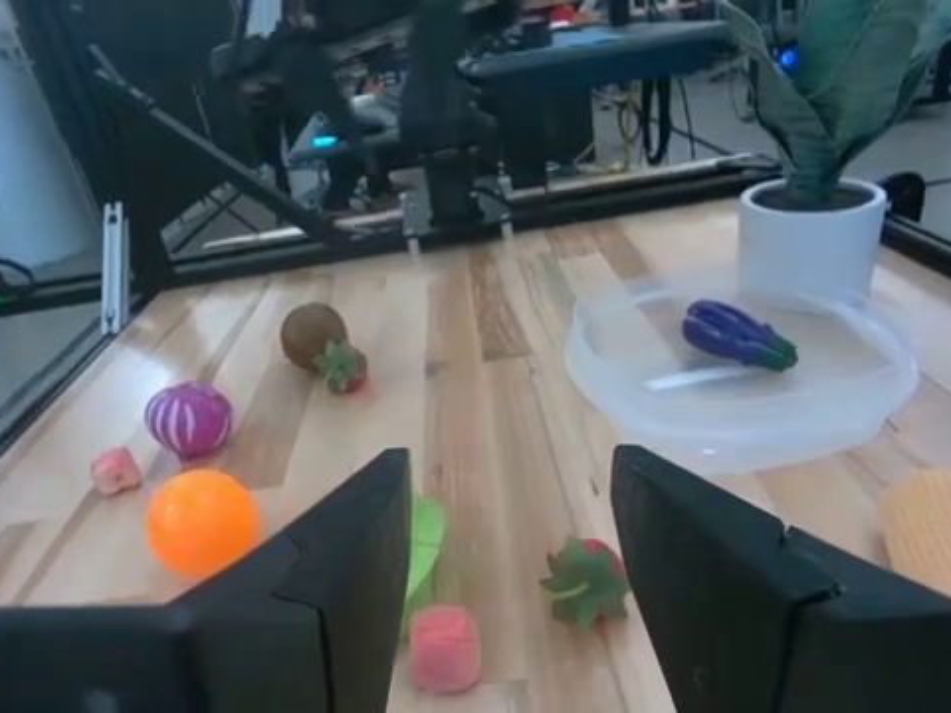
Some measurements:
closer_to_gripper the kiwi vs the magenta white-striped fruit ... The magenta white-striped fruit
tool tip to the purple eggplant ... 33.8 cm
